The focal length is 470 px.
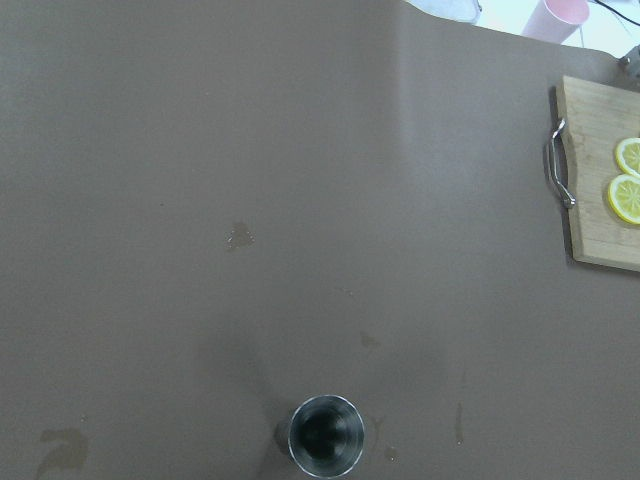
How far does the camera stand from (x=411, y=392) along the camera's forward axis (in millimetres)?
416

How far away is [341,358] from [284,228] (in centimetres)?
13.4

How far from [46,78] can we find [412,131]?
382 millimetres

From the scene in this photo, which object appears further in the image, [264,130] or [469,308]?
[264,130]

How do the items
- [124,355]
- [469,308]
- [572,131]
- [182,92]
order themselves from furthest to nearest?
[572,131] > [182,92] > [469,308] > [124,355]

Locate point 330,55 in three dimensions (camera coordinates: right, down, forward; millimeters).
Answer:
(11, -216, 535)

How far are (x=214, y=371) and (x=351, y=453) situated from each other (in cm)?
15.4

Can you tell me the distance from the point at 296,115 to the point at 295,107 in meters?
0.010

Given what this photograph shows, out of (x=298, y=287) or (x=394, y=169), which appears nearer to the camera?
(x=298, y=287)

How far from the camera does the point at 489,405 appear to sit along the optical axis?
16.69 inches

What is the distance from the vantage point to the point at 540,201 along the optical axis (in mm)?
513

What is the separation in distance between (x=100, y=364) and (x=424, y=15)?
53.2cm

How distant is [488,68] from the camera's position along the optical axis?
56.9 cm

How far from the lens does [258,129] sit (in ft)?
1.590

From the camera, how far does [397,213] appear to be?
1.569ft

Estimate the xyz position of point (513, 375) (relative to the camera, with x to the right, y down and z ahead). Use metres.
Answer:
(0.182, 0.125, 0.438)

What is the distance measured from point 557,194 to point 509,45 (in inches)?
8.25

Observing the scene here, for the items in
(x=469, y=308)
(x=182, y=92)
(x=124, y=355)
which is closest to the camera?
(x=124, y=355)

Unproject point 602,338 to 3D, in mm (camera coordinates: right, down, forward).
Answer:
(285, 97, 468)

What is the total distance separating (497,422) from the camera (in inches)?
16.54

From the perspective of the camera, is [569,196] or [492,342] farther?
[569,196]

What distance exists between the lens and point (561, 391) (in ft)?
1.446

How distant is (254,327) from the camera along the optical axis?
1.354 feet
